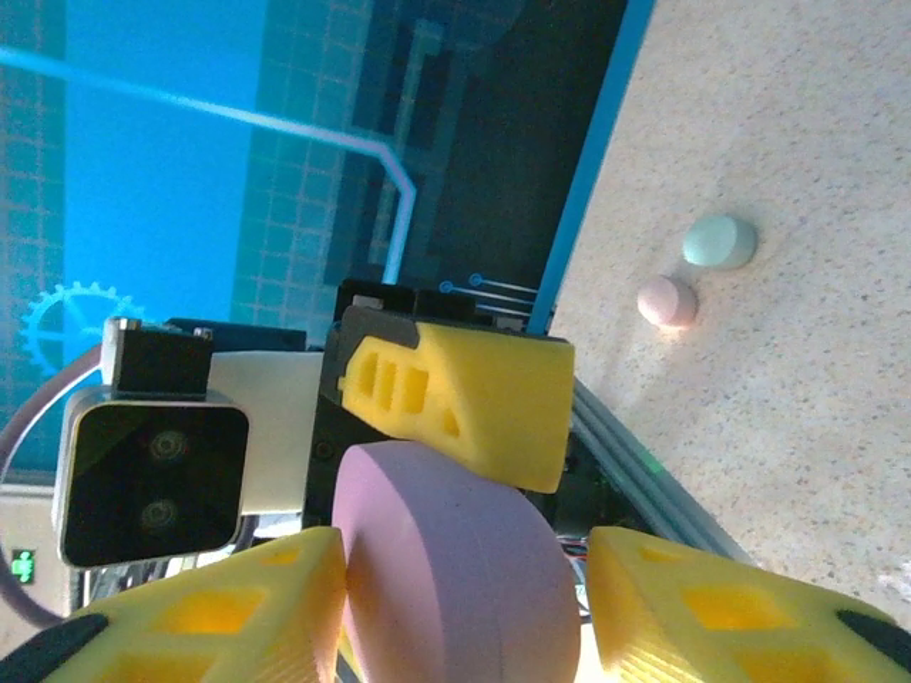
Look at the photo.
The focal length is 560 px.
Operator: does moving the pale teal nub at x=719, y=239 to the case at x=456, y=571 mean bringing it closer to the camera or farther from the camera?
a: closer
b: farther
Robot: a
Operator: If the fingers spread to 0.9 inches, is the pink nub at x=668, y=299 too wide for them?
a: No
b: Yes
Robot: b
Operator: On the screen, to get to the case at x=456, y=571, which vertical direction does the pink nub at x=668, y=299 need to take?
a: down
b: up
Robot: a
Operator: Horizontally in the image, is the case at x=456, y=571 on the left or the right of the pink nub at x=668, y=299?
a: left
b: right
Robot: a
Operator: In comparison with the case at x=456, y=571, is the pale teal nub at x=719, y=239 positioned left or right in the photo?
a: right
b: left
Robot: a
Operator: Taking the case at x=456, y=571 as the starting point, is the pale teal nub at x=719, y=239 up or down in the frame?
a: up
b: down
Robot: a
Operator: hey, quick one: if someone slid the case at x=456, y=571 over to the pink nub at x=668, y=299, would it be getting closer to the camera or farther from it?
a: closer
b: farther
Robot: b
